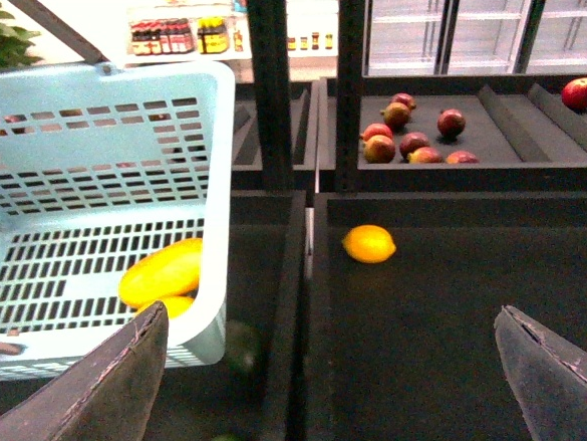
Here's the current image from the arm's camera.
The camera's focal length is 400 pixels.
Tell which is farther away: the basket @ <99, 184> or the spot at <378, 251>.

the spot at <378, 251>

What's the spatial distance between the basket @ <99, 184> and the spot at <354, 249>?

approximately 41.9 centimeters

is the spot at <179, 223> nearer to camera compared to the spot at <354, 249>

yes

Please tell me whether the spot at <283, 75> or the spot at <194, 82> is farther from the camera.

the spot at <283, 75>

